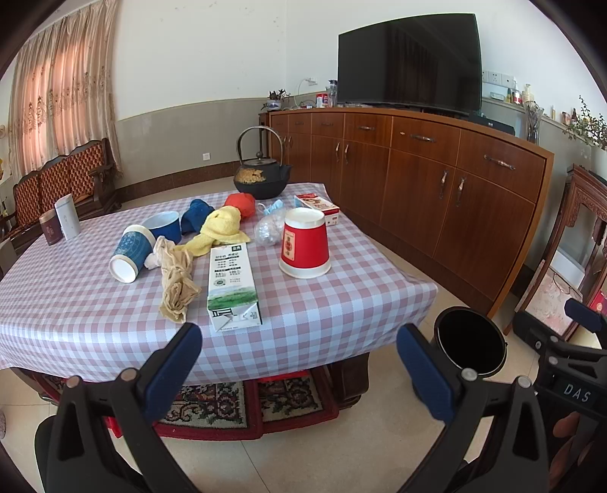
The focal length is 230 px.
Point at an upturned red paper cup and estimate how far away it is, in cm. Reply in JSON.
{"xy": [304, 243], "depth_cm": 29.4}
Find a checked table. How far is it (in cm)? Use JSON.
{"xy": [342, 303], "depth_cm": 27.8}
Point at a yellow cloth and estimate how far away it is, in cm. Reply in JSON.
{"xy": [224, 230], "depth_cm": 37.9}
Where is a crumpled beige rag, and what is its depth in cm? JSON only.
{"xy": [175, 283], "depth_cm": 24.8}
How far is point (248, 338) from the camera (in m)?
0.255
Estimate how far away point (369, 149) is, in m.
1.140
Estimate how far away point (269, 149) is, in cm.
230.4
